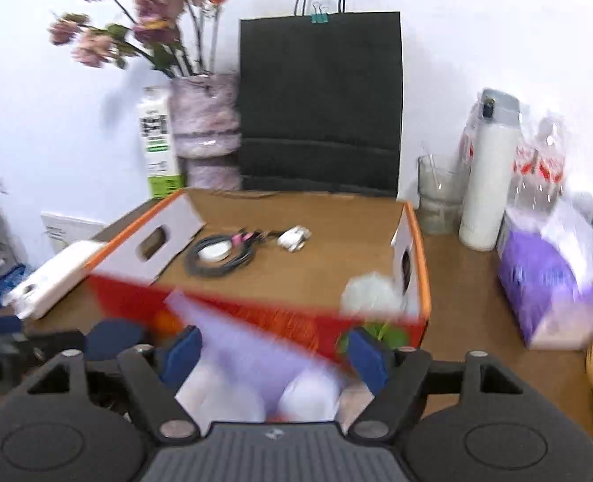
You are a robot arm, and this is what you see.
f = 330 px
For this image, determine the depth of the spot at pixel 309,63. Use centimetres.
43 cm
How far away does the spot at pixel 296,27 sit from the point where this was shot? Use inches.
16 in
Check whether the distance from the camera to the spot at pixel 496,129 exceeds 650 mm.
no
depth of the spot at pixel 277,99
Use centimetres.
47 cm
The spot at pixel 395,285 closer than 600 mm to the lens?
yes
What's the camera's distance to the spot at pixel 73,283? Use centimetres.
36 cm
